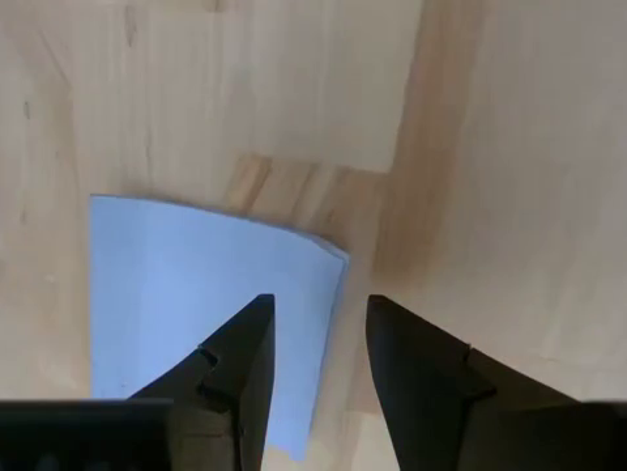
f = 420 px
**Camera distance of the point at (x=244, y=366) in cm? Answer in JSON.**
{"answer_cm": 6.7}

**What's the range from the camera to the point at (x=495, y=168) in cm? Answer in JSON.**
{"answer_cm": 10.5}

**How much distance lies between the point at (x=608, y=132) and the point at (x=244, y=366), point to point in cm? Answer in JSON.**
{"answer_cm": 9.4}

**Give the depth of the point at (x=383, y=85) relative to the camera. Give it in cm. Answer in JSON.**
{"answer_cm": 10.2}

**Give the 3D distance separating the point at (x=495, y=168) and the point at (x=622, y=241). Give it in cm. Answer in JSON.**
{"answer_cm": 3.5}

**What's the as-the-crow-flies distance from the point at (x=557, y=80) to the point at (x=111, y=68) in cm? Answer in JSON.**
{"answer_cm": 11.0}

**what depth is the point at (x=557, y=80) at
Give it in cm. Answer in JSON.**
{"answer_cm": 9.7}

